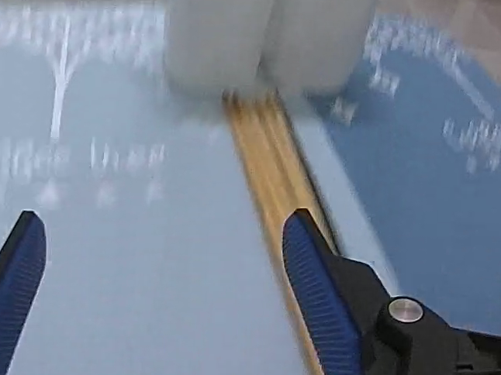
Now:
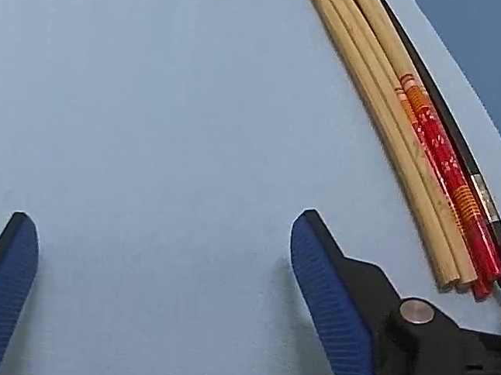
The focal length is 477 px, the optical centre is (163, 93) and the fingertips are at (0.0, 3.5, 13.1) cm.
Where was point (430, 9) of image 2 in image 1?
[367, 201]
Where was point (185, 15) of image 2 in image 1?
[146, 232]
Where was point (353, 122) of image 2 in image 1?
[282, 338]
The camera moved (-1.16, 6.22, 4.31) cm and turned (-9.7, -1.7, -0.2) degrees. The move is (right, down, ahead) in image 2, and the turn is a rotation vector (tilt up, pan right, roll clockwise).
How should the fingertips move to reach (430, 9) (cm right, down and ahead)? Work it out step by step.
In image 1: (367, 201)
Lens distortion: too large to triangulate
Depth by eye ≈ 21.9 cm
Right of the camera ≈ 14.0 cm
Down from the camera ≈ -4.4 cm
From the fingertips = (right, down, depth) - fingertips = (14.0, -4.4, 21.9) - (0.0, 3.5, 13.1) = (14.0, -7.9, 8.8) cm
Between the fingers? no
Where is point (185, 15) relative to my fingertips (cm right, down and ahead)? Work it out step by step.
In image 1: (146, 232)
Lens distortion: small
Without the rotation = (146, 232) rotated by (9.7, 1.7, 0.2) degrees = (160, 148)
Shift in y = 148 - 15 = 133 px
Pixels from centre = 148 - 93 = 55 px
Depth = (focal length * move down - pixels from centre * move ahead) / shift = (477 * 6.22 - 55 * 4.31) / 133 = (2966.94 - 237.05) / 133 = 2729.89 / 133 = 20.5 cm
Right of the camera = (x - centre x) * depth / focal length = (185 - 163) * 20.5 / 477 = 0.9 cm
Down from the camera = (y - centre y) * depth / focal length = (15 - 93) * 20.5 / 477 = -3.4 cm
From the fingertips = (right, down, depth) - fingertips = (0.9, -3.4, 20.5) - (0.0, 3.5, 13.1) = (0.9, -6.9, 7.4) cm
Between the fingers? no
